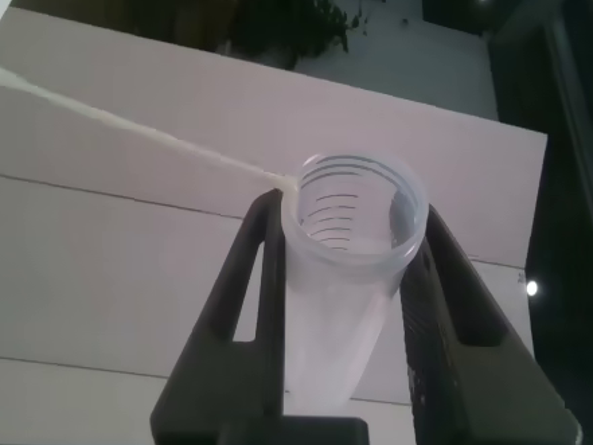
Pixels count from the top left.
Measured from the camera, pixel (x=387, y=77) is 4.0 m away.
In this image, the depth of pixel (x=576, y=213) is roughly 3.5 m.
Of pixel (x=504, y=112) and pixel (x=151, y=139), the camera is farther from pixel (x=504, y=112).
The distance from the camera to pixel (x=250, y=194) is 1.1 m.
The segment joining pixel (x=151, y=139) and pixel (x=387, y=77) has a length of 3.4 m.
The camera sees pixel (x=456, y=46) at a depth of 4.4 m.
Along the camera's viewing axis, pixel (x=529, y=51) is 4.3 m out.
